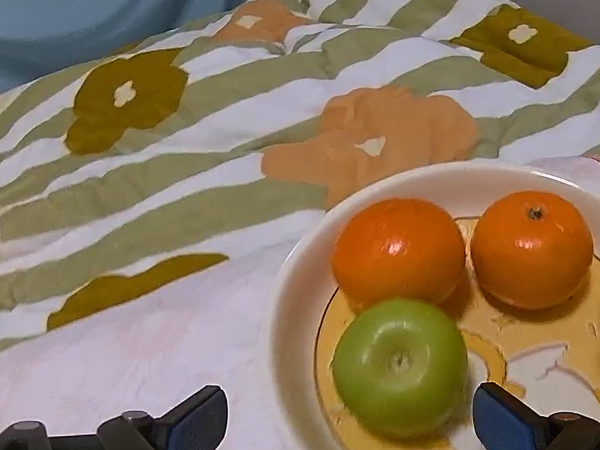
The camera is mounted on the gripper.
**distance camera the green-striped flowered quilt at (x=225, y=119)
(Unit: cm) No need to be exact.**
68 cm.

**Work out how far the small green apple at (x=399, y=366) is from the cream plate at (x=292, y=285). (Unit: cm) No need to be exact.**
8 cm.

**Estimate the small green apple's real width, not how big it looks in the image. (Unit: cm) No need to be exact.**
5 cm.

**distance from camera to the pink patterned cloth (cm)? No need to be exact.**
26 cm.

